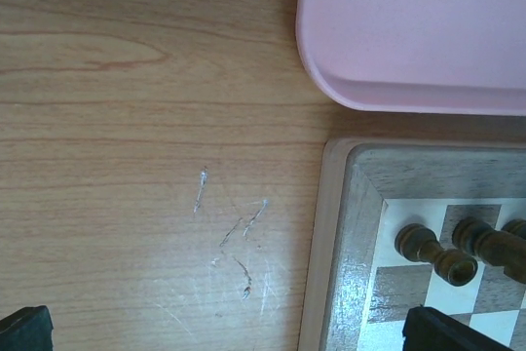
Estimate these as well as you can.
Determine the left-right offset of the pink tray at (418, 35) from the fingertips.
Options: right 9 cm | left 9 cm
right 9 cm
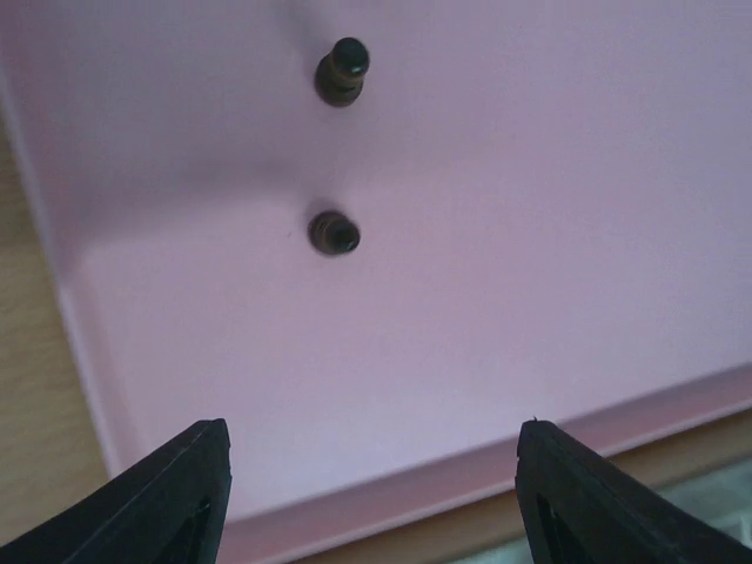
Determine the left-right offset of the pink tray at (538, 161) from the fingertips.
Options: right 6 cm | left 6 cm
right 6 cm
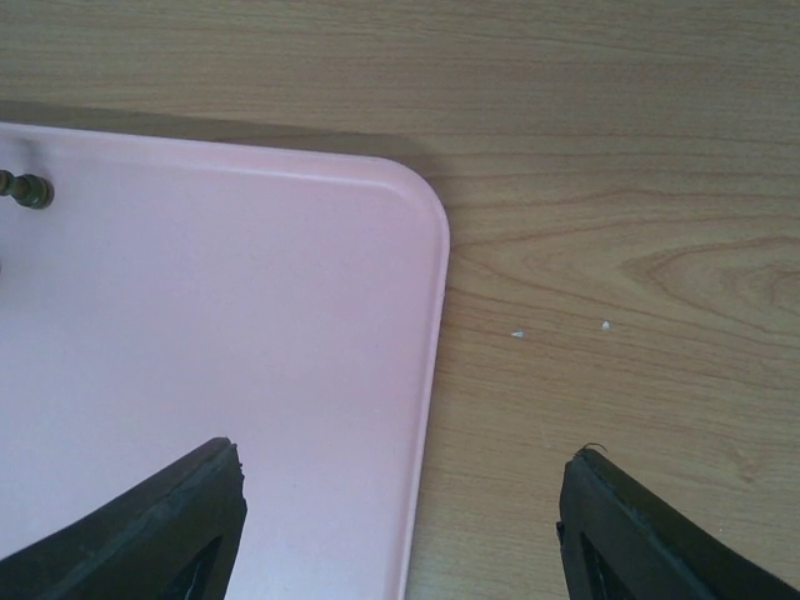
Determine the left-right offset of the plain pink rounded tray at (201, 290) from the fingertips.
Options: left 9 cm | right 9 cm
left 9 cm
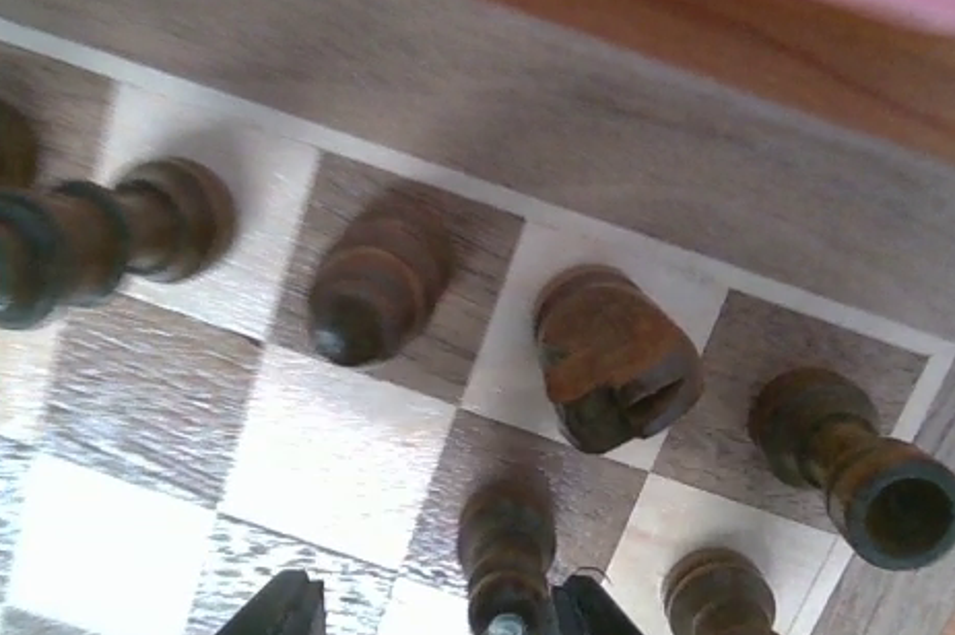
Determine the left-right offset of the square checked wooden chessboard at (21, 520) from the fingertips.
Options: left 7 cm | right 7 cm
left 7 cm
